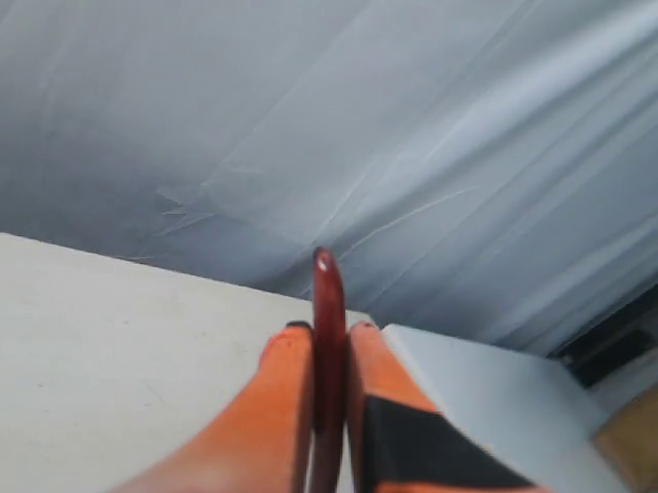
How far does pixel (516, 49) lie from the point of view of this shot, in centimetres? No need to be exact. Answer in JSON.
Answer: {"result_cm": 66}
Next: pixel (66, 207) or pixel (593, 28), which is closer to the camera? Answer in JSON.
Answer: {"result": "pixel (66, 207)"}
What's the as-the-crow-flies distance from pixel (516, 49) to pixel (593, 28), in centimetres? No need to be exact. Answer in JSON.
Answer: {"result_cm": 13}
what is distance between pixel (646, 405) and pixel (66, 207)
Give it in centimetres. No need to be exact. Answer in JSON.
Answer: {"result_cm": 123}
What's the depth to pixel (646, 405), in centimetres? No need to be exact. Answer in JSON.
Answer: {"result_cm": 114}
